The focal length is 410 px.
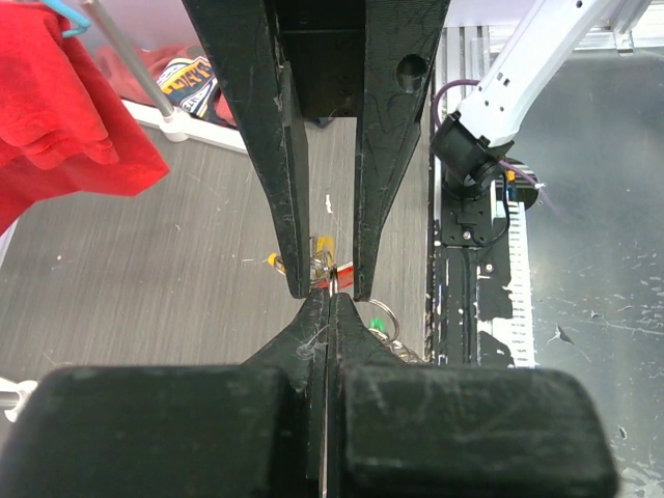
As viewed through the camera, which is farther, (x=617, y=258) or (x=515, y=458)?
(x=617, y=258)

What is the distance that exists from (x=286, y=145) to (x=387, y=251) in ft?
1.584

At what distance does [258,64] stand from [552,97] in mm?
675

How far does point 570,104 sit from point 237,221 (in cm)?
55.5

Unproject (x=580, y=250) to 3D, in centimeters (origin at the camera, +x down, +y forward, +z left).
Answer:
(0.0, 55.2, -34.0)

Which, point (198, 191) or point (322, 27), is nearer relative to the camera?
point (322, 27)

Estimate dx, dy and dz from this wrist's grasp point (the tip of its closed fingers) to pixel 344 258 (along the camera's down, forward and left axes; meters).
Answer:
(-0.005, 0.448, -0.021)

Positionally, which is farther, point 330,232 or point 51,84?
point 330,232

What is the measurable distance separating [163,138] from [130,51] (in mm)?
177

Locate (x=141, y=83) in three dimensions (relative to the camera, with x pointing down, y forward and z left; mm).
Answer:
(-253, 609, 288)

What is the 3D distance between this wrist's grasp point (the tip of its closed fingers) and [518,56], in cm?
37.7

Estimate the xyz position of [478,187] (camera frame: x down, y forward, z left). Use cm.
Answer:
(-8.7, 55.7, -20.1)

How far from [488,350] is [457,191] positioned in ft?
0.725

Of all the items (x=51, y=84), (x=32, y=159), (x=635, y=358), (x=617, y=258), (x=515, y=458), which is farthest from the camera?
(x=617, y=258)

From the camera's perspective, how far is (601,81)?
0.636 meters

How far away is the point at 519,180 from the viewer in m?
0.597

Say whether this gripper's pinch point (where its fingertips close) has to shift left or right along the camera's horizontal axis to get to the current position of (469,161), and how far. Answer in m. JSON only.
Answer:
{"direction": "right", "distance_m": 0.164}

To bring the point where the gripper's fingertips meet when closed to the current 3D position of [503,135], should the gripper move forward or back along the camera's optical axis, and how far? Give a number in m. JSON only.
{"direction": "forward", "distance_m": 0.301}

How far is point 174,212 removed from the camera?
2.185 feet

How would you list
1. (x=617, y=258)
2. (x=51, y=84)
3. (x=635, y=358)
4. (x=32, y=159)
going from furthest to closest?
1. (x=617, y=258)
2. (x=635, y=358)
3. (x=32, y=159)
4. (x=51, y=84)

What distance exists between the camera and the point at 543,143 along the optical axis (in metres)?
0.614

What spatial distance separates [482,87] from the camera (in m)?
0.442

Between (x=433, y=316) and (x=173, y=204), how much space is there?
44.8 cm

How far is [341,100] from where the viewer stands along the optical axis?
0.516ft

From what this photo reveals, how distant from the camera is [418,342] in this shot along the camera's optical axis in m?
0.544

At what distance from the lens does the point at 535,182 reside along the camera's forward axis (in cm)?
58.8

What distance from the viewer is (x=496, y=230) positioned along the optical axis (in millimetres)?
574
